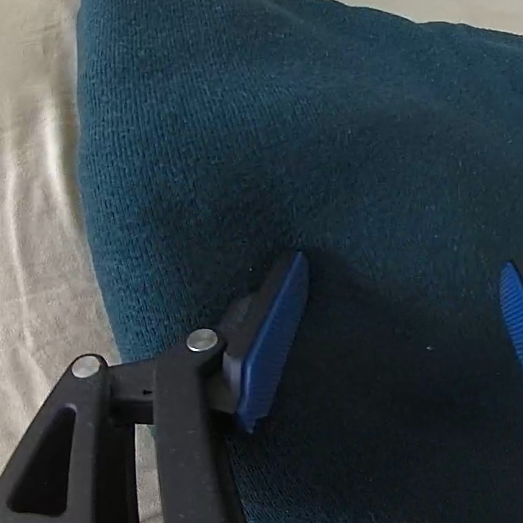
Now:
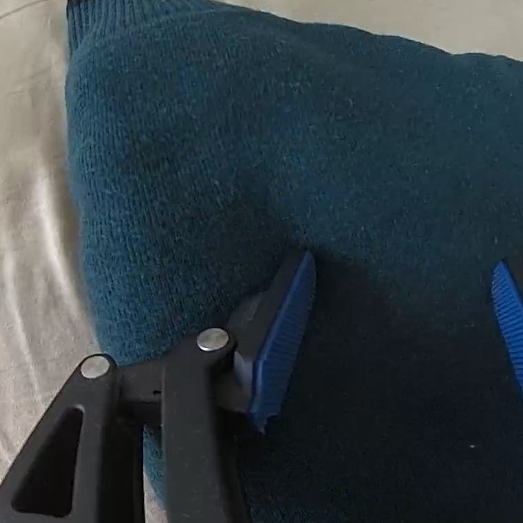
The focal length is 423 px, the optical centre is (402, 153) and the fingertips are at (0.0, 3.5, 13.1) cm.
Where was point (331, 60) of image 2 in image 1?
[309, 25]
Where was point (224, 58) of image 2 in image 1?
[222, 5]
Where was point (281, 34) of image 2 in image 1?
[267, 1]
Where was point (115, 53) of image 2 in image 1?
out of view
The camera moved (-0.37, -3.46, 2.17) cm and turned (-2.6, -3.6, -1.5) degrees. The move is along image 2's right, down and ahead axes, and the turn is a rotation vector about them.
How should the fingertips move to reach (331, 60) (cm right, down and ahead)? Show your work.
In image 1: (309, 25)
Lens distortion: too large to triangulate
Depth by eye ≈ 15.0 cm
Right of the camera = (x - centre x) · depth / focal length = (331 - 402) · 15.0 / 423 = -2.5 cm
Down from the camera = (y - centre y) · depth / focal length = (60 - 153) · 15.0 / 423 = -3.3 cm
From the fingertips = (right, down, depth) - fingertips = (-2.5, -3.3, 15.0) - (0.0, 3.5, 13.1) = (-2.5, -6.8, 1.9) cm
Is that point where the fingertips would close? no
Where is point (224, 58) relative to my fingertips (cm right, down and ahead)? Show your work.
In image 1: (222, 5)
Lens distortion: too large to triangulate
Depth by eye ≈ 12.8 cm
Right of the camera ≈ -5.9 cm
Down from the camera ≈ -3.1 cm
From the fingertips = (right, down, depth) - fingertips = (-5.9, -3.1, 12.8) - (0.0, 3.5, 13.1) = (-5.9, -6.6, -0.3) cm
Is that point where the fingertips would close? no
